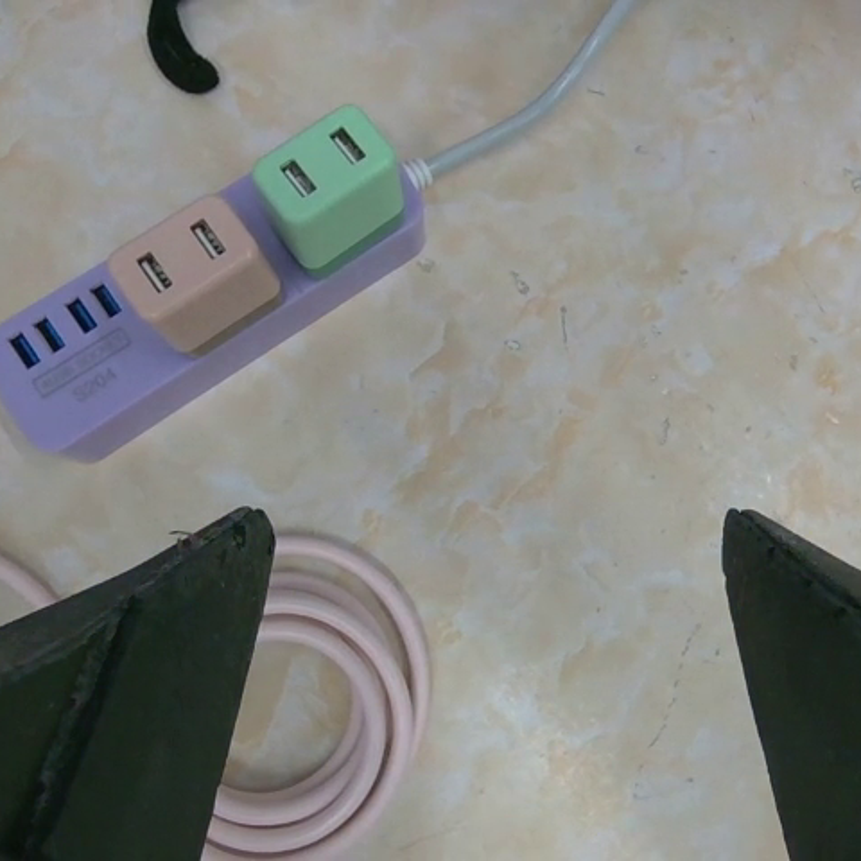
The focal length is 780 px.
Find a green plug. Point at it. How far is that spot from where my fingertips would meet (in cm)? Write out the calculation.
Where the fingertips would meet: at (495, 531), depth ≈ 14.9 cm
Green plug: at (327, 178), depth ≈ 22.8 cm
Forward = object depth − fingertip depth = 22.8 − 14.9 = 7.9 cm
Right of the fingertips ≈ -5.0 cm
Down from the fingertips ≈ -9.4 cm
Straight-line distance = √(forward² + right² + down²) = √(7.9² + (-5.0)² + (-9.4)²) = 13.3 cm
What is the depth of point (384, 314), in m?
0.30
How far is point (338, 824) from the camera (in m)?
0.26
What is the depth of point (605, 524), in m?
0.30
